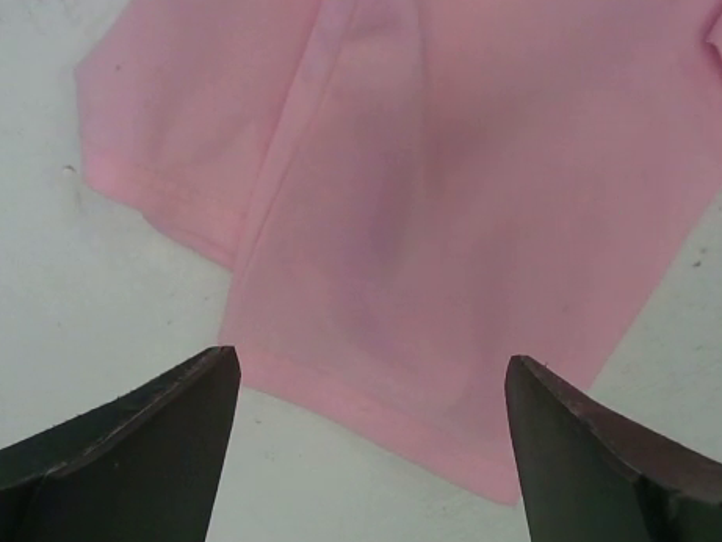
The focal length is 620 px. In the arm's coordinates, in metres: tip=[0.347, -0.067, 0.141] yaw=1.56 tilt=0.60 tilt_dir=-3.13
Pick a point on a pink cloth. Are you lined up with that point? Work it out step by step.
Pink cloth: at (450, 133)
Spot straight below the gripper: (388, 252)
Error right in the picture ≈ 0.025 m
Error up in the picture ≈ 0.051 m
Picture right, in the arm's axes = (cos(yaw), sin(yaw)) = (cos(1.56), sin(1.56)) = (0.011, 1.000)
Picture up, in the arm's axes = (-sin(yaw), cos(yaw)) = (-1.000, 0.011)
Move = error right × picture right + error up × picture up = 0.025 × (0.011, 1.000) + 0.051 × (-1.000, 0.011) = (-0.051, 0.026) m
New position = tip + move = (0.347, -0.067) + (-0.051, 0.026) = (0.296, -0.041) m
Distance to move = √((-0.051)² + 0.026²) = 0.057 m
Lined up (within 0.02 m)? 0.057 ≥ 0.02, so no
